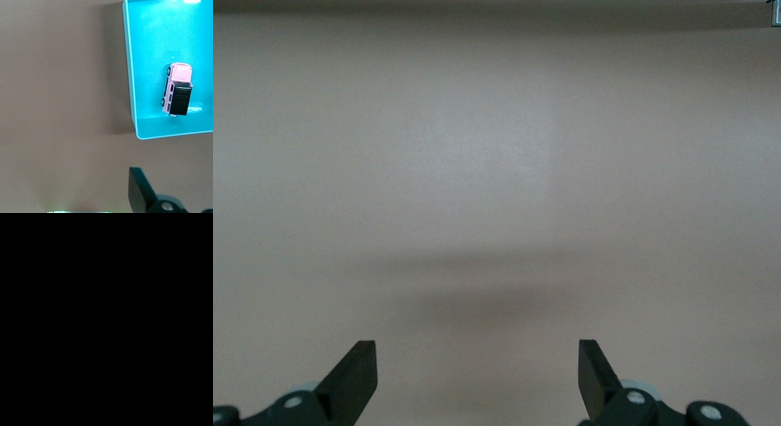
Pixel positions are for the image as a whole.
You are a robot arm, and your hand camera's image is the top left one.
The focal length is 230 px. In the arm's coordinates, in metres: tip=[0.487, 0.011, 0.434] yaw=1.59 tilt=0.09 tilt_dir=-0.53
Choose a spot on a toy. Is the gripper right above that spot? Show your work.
Toy: at (177, 89)
Spot straight below the gripper: (80, 79)
Offset right in the image ~ 0.228 m
Offset up in the image ~ -0.018 m
Image right, in the arm's axes = (cos(yaw), sin(yaw)) = (cos(1.59), sin(1.59)) = (-0.019, 1.000)
Image up, in the arm's axes = (-sin(yaw), cos(yaw)) = (-1.000, -0.019)
Move = offset right * image right + offset up * image up = 0.228 * (-0.019, 1.000) + (-0.018) * (-1.000, -0.019) = (0.014, 0.228) m
Target = tip + move = (0.487, 0.011) + (0.014, 0.228) = (0.501, 0.239) m
Distance to move = sqrt(0.014**2 + 0.228**2) = 0.228 m
Lined up (within 0.02 m)? 0.228 >= 0.02, so no
